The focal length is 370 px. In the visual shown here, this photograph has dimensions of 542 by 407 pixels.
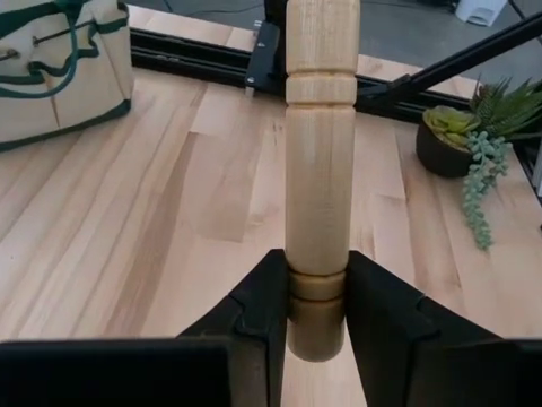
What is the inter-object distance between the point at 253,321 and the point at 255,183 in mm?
361

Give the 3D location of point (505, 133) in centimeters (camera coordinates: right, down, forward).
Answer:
(27.9, -8.3, 42.3)

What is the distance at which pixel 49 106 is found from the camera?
0.377 m

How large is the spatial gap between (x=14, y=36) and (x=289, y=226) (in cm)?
35.0

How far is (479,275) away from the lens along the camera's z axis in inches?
15.14

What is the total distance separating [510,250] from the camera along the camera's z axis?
41.5 cm

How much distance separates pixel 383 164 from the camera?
0.479 metres

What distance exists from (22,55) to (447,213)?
472mm

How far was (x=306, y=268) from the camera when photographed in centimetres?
9.5

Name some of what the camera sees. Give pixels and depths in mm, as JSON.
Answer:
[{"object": "bag", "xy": [26, 68], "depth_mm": 334}]

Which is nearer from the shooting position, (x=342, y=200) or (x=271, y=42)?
(x=342, y=200)

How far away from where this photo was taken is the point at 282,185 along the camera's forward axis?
0.426 m

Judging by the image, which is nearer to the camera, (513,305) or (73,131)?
(513,305)

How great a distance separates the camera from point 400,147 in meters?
0.509

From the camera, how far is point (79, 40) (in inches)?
14.21

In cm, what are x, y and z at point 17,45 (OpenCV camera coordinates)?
(-22.0, -13.7, 32.4)

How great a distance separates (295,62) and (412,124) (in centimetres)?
51.6
